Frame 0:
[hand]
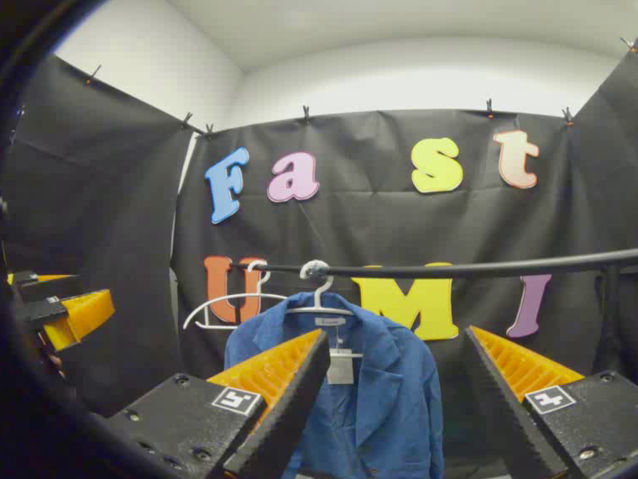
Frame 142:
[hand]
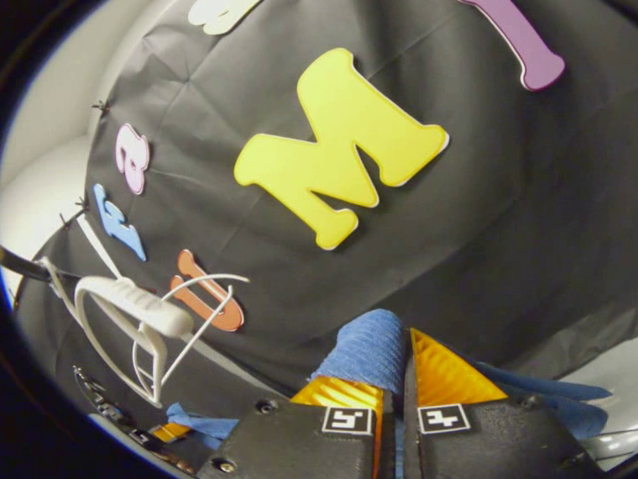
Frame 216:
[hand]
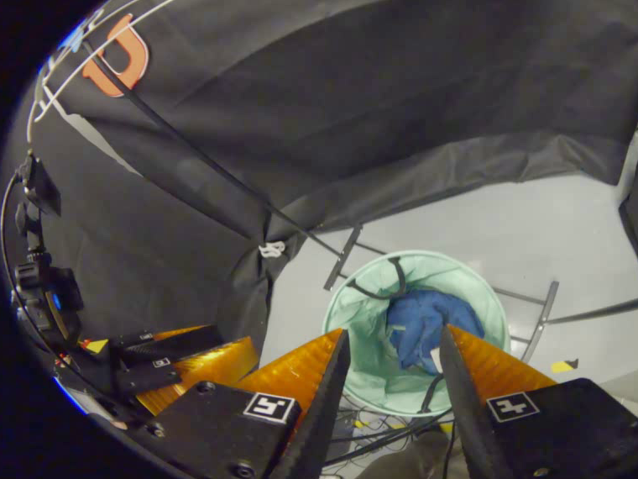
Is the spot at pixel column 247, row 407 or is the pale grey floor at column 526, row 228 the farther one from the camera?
The pale grey floor at column 526, row 228.
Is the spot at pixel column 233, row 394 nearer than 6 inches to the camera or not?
Yes.
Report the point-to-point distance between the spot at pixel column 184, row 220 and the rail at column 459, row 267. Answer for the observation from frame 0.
Roughly 43.3 inches.
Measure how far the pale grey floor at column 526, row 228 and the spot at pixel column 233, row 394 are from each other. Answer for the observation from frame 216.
Roughly 41.0 inches.
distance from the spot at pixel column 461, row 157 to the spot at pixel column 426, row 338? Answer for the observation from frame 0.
Roughly 31.1 inches.
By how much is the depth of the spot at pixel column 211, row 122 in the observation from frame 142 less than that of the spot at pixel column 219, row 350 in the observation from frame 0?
19.7 inches.
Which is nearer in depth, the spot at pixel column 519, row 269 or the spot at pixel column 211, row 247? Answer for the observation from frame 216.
The spot at pixel column 519, row 269.
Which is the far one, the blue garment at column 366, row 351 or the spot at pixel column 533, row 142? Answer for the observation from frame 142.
The spot at pixel column 533, row 142.
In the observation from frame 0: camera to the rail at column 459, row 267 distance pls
Roughly 11.0 inches.
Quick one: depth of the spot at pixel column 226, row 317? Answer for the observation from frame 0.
Roughly 40.1 inches.
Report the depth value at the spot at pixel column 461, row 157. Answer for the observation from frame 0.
Roughly 35.2 inches.
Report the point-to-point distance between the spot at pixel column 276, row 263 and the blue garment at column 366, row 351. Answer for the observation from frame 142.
Roughly 21.1 inches.
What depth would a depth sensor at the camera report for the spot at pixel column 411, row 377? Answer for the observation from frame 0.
Roughly 15.9 inches.
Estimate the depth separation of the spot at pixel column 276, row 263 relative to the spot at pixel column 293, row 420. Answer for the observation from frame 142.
Roughly 22.4 inches.
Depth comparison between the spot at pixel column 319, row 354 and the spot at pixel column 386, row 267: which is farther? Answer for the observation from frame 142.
The spot at pixel column 319, row 354.
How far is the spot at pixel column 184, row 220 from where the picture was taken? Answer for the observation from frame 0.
Roughly 42.1 inches.
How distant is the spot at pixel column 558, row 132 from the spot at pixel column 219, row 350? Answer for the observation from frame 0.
Roughly 74.5 inches.
